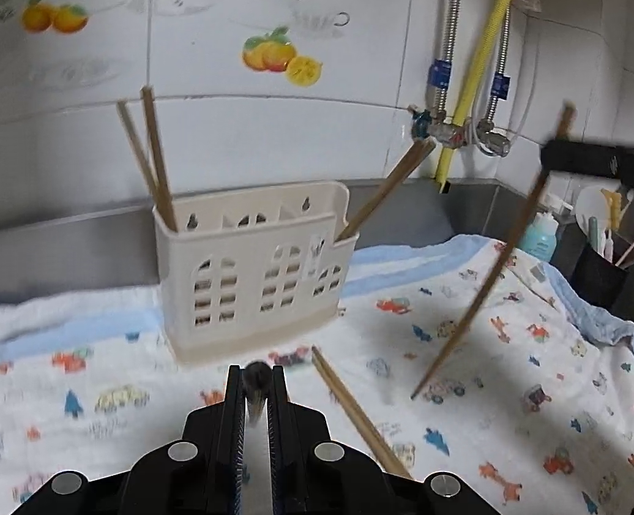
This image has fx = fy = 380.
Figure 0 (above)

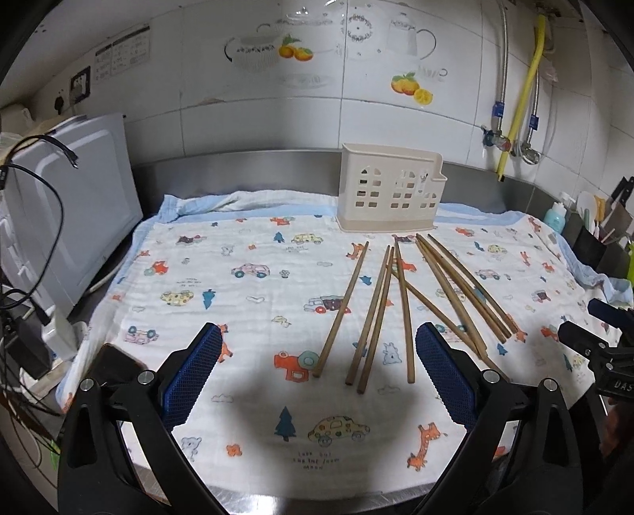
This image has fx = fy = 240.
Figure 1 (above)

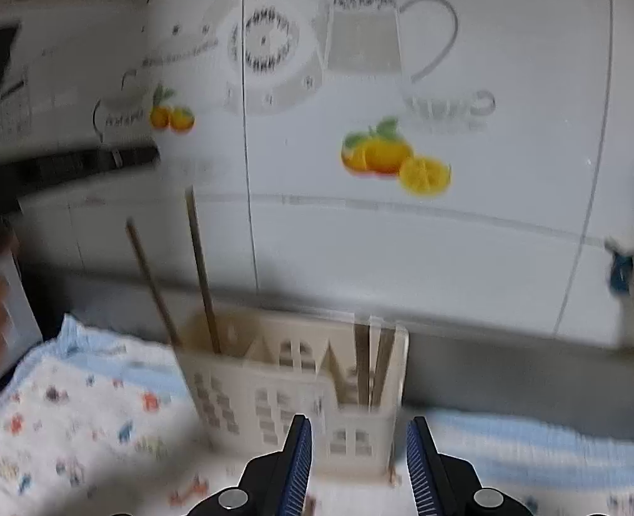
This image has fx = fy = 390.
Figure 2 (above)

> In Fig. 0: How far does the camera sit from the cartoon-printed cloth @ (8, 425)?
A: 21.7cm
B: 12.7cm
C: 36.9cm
A
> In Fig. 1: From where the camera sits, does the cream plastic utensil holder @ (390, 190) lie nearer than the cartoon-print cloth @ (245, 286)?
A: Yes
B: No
B
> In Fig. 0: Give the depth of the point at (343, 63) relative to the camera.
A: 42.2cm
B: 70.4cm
A
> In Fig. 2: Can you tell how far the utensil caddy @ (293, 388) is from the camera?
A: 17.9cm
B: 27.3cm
B
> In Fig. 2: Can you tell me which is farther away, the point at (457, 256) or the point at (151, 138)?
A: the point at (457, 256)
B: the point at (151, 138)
B
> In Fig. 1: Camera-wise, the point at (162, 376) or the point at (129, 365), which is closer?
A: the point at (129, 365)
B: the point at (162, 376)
B
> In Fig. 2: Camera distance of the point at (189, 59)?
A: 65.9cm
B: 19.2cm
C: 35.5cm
C
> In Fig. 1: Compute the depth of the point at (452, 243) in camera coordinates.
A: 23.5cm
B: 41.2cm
B
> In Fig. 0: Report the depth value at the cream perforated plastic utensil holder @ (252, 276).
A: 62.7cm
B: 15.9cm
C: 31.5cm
C
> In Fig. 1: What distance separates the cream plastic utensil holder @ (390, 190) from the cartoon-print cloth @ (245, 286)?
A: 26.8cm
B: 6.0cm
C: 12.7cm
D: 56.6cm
A
